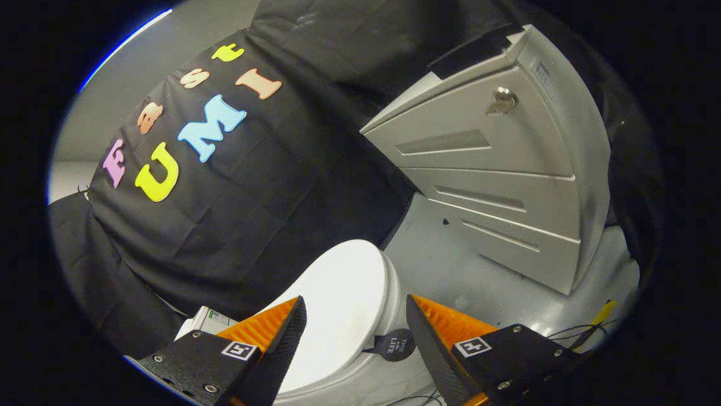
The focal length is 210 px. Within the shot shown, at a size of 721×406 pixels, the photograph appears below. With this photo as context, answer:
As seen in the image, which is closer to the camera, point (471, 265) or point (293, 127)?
point (471, 265)

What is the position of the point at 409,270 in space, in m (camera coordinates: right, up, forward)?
(0.171, -0.265, 0.682)

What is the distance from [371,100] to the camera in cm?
101.8

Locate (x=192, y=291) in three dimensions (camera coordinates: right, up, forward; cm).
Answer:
(-95.5, -57.0, 80.3)

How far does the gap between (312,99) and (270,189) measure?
2.083ft

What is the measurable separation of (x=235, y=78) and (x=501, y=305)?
5.321 feet

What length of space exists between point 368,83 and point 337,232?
92.6 centimetres

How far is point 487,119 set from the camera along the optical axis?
0.526ft

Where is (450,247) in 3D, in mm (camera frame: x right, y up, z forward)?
(286, -157, 612)

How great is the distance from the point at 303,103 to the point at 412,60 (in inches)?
25.76

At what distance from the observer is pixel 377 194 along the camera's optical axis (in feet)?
4.040

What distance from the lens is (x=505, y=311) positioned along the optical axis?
0.322m

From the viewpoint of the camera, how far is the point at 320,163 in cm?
109.3

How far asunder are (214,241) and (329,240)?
2.066 feet

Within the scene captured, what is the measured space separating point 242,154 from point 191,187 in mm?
342

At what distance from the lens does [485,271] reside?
17.66 inches

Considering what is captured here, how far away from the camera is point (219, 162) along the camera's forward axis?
2.906ft

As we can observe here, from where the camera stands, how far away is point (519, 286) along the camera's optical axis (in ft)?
1.125

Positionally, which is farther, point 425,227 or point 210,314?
point 425,227

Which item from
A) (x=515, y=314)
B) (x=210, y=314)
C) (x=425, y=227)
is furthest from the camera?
(x=425, y=227)

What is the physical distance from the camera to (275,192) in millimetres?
1008

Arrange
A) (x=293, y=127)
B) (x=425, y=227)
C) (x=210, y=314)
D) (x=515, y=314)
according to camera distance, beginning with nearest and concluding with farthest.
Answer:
(x=515, y=314) → (x=210, y=314) → (x=425, y=227) → (x=293, y=127)
